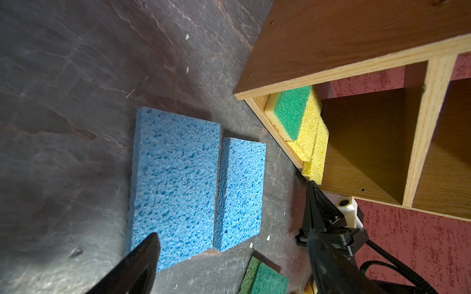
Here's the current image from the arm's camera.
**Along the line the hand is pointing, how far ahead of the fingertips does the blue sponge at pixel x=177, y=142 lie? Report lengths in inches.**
2.6

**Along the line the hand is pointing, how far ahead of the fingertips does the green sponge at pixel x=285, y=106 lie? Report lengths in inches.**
6.4

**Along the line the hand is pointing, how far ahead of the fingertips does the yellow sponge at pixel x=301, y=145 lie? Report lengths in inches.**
7.4

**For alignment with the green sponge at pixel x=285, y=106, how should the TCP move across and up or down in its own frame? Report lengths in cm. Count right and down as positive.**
[7.3, -3.2]

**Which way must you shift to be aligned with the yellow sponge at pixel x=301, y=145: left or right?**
right

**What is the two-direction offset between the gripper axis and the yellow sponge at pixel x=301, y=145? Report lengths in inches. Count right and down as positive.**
[4.7, 1.4]

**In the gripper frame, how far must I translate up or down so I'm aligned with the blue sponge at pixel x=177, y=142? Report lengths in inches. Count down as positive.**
-1.1

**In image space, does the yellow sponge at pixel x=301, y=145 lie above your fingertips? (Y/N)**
Y.

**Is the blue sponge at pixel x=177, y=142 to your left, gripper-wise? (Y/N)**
Y.

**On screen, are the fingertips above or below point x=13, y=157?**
Below.

